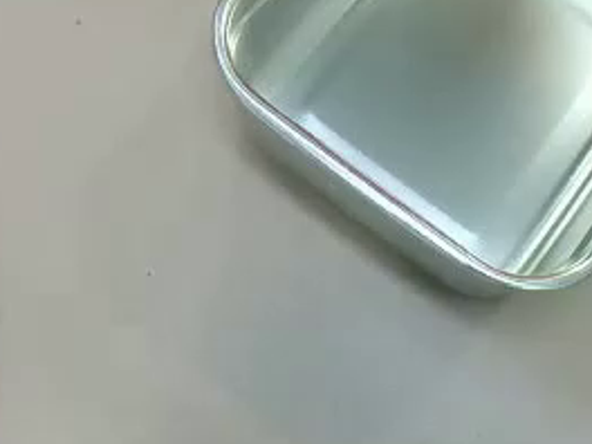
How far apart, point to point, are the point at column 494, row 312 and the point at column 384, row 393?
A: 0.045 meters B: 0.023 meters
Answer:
A: 0.045 meters
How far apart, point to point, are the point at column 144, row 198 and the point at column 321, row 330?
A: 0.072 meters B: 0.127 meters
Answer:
A: 0.072 meters
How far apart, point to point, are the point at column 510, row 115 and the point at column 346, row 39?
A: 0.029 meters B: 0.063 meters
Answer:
B: 0.063 meters
